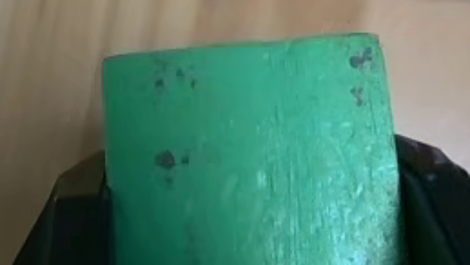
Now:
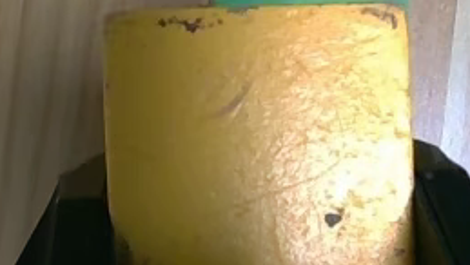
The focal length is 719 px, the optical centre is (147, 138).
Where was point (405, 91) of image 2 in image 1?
moved
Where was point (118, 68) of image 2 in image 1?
moved
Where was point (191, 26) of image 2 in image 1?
moved
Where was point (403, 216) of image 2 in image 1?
moved
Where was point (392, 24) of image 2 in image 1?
moved
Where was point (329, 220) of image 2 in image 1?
moved
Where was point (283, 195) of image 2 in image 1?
moved
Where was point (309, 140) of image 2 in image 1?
moved
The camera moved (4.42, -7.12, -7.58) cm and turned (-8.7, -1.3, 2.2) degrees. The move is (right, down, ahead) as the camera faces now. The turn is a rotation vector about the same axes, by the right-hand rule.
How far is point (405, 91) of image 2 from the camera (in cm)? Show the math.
Match in image 1: it moved, so can't triangulate
Depth by eye ≈ 9.8 cm
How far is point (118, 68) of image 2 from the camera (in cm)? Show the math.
Match in image 1: it moved, so can't triangulate
Depth by eye ≈ 10.1 cm
